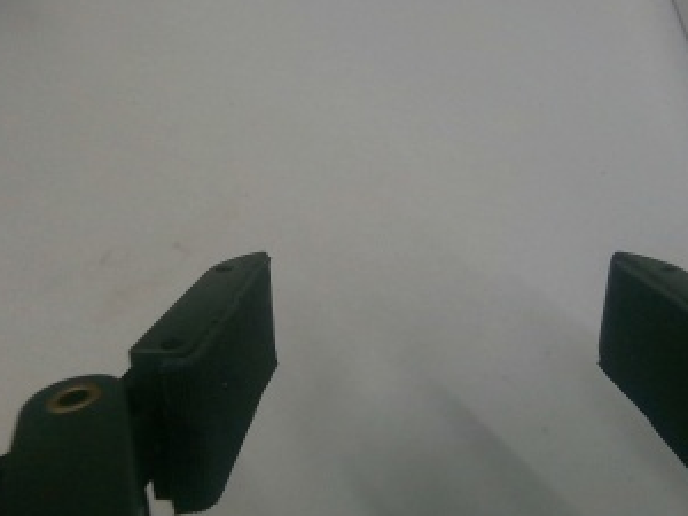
In this picture, how far from the camera is point (634, 49) (centimetres)? Answer: Roughly 23 centimeters from the viewpoint.
In this picture, how far from the camera is point (468, 223) (centimetres)? Answer: Roughly 17 centimeters from the viewpoint.
In this picture, how far from the camera is point (122, 33) (centimetres)? Answer: Roughly 26 centimeters from the viewpoint.
In this picture, how far from the camera is point (239, 99) (centimetres)? Answer: Roughly 22 centimeters from the viewpoint.
In this picture, how far from the camera is point (12, 193) (centimetres)? Answer: Roughly 19 centimeters from the viewpoint.
In this picture, how far from the camera is point (159, 418) (centimetres)? Answer: Roughly 7 centimeters from the viewpoint.
